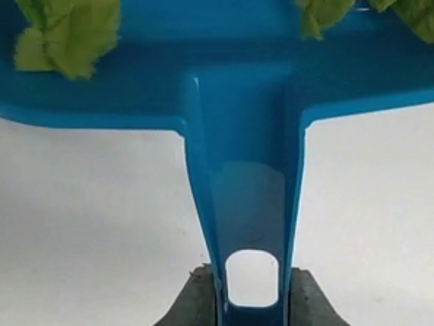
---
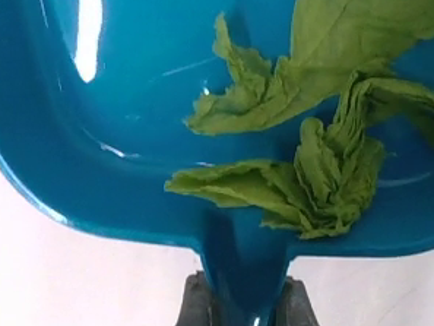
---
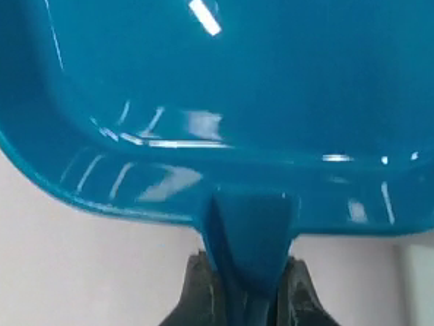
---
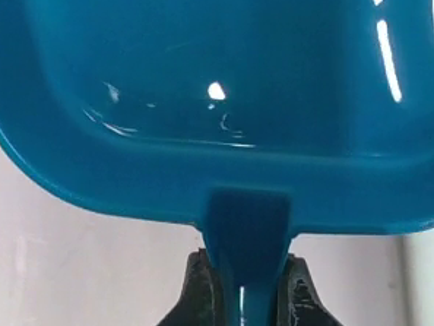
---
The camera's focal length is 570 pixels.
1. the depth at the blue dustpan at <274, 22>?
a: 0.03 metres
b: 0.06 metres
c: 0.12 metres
c
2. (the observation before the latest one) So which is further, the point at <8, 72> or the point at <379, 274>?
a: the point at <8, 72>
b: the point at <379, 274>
b
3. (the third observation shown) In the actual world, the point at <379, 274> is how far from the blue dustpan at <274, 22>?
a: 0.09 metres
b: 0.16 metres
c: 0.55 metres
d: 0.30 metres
c
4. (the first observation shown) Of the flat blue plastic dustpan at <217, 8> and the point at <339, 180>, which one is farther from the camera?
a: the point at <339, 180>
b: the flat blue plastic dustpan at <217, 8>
a
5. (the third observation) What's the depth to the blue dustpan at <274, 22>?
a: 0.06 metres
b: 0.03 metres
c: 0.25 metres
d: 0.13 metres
d
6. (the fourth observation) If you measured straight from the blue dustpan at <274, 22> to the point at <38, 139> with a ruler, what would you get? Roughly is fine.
0.06 metres
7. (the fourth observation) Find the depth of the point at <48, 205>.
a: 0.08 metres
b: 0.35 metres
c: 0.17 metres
b
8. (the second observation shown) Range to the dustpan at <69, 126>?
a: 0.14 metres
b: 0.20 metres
a
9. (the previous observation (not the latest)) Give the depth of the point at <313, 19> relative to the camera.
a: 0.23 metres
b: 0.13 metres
b
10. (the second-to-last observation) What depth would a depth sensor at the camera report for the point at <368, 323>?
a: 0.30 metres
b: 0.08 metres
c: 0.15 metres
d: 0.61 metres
d
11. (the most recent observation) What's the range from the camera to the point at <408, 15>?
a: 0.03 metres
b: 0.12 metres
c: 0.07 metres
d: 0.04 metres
b
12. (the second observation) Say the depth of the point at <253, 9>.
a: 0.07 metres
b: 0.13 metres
b
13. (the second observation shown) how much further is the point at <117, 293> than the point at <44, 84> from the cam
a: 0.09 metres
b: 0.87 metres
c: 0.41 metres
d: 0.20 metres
d
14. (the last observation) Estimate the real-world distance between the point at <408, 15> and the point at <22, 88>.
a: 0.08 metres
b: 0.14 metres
a
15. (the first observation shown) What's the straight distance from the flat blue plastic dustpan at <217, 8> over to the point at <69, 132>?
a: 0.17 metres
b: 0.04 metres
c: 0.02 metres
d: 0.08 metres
d
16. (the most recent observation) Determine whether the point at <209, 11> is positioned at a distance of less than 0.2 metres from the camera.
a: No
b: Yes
b
